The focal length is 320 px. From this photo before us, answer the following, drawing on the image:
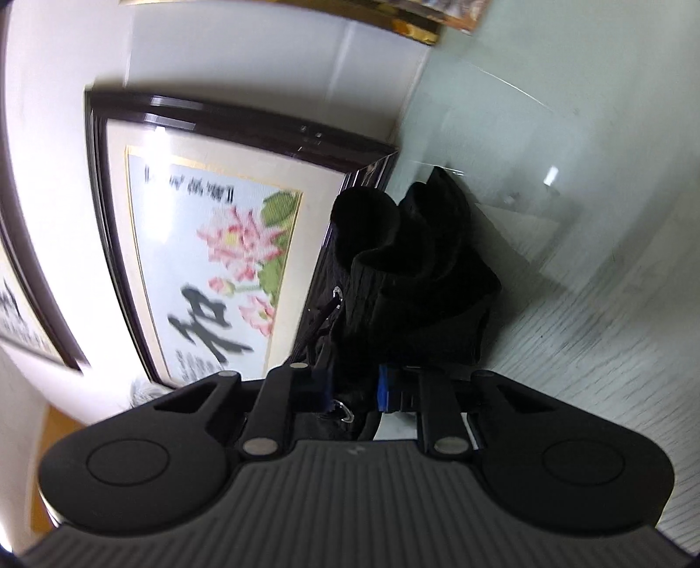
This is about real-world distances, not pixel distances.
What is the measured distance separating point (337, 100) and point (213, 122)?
160 millimetres

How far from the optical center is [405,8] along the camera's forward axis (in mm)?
214

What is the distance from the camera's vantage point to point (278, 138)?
0.345m

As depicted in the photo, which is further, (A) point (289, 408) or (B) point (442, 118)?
(B) point (442, 118)

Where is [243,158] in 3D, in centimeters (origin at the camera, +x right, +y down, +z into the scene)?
(-14.1, -14.3, 37.4)

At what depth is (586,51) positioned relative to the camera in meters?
0.110

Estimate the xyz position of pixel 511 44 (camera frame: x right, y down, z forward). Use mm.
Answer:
(110, -164, 172)

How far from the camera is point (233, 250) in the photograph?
476 millimetres

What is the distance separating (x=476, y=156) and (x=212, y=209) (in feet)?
1.187

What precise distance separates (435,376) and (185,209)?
0.459 m

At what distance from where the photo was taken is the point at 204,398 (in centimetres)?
7.6

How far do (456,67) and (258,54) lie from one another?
0.243m

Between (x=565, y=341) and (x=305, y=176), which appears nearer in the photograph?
(x=565, y=341)

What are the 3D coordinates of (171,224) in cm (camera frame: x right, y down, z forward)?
(-29.3, -7.7, 45.4)

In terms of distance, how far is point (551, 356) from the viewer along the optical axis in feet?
0.428

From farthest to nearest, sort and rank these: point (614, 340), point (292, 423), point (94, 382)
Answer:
1. point (94, 382)
2. point (614, 340)
3. point (292, 423)

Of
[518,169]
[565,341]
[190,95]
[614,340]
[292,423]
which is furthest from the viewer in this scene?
[190,95]

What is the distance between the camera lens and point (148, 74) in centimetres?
31.4

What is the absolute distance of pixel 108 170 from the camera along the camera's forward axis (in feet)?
1.273

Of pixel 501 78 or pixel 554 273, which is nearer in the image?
pixel 554 273

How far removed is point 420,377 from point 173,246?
514 mm

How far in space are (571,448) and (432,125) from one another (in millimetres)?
306

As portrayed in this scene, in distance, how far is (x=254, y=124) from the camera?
13.20 inches
